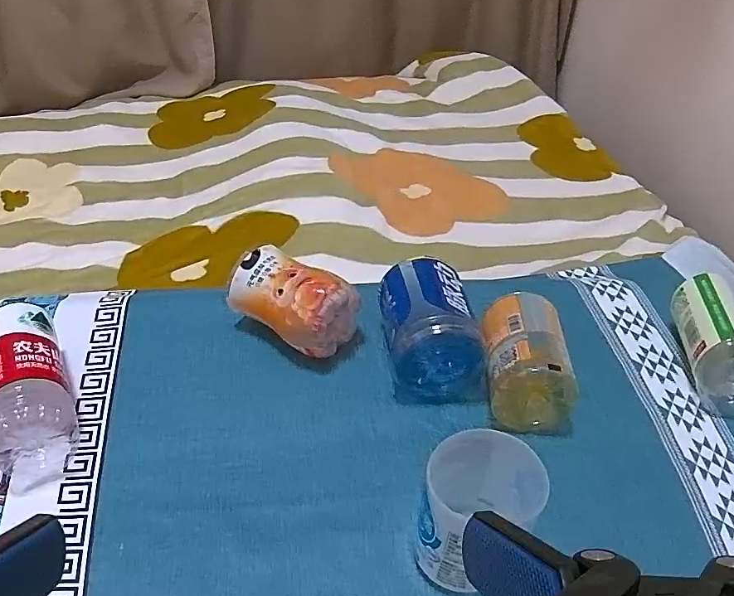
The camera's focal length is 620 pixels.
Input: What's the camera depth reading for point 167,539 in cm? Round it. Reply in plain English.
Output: Roughly 32 centimeters from the viewpoint.
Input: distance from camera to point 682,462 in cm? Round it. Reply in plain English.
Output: Point 682,462 sits about 38 centimeters away.
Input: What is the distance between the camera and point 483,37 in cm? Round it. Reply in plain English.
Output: Around 148 centimeters.
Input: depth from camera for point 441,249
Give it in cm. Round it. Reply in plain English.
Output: It's 84 centimeters away.
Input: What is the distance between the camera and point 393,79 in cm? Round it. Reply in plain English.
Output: Estimated at 140 centimeters.
